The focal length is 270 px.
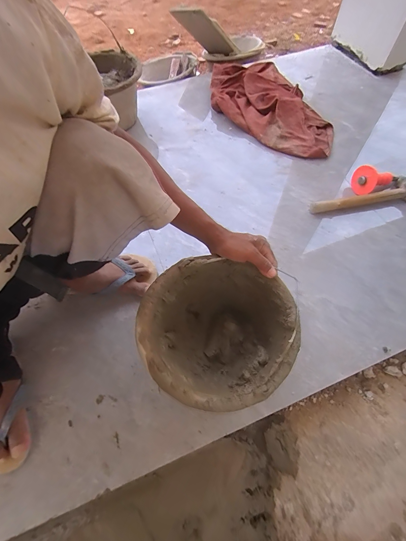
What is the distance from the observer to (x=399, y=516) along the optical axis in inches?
18.60

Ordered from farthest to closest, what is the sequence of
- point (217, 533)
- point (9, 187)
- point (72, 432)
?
1. point (72, 432)
2. point (217, 533)
3. point (9, 187)

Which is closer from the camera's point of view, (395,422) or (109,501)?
(109,501)

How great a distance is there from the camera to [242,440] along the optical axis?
51.5 centimetres

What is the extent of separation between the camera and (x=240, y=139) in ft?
3.041

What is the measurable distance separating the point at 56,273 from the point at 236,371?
33.9 cm

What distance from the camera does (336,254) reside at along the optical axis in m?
0.681

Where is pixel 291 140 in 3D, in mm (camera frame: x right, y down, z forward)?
(293, -433, 894)

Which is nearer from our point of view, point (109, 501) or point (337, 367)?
point (109, 501)

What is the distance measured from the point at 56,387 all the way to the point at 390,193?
0.970 m

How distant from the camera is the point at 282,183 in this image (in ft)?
2.659

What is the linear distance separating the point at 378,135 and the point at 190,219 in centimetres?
83.2

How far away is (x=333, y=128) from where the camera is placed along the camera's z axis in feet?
3.032

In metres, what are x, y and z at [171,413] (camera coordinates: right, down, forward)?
(-0.062, 0.279, 0.525)

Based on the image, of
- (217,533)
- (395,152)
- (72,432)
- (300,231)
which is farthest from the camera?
(395,152)

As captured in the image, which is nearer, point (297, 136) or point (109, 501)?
point (109, 501)

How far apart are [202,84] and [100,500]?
133.5cm

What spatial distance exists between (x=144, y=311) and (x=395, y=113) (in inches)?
43.19

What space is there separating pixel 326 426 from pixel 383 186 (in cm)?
65.7

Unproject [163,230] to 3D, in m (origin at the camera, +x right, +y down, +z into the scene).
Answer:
(-0.108, -0.108, 0.733)

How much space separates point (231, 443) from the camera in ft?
1.669

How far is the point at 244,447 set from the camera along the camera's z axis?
0.504 metres

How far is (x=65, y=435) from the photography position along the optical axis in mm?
509
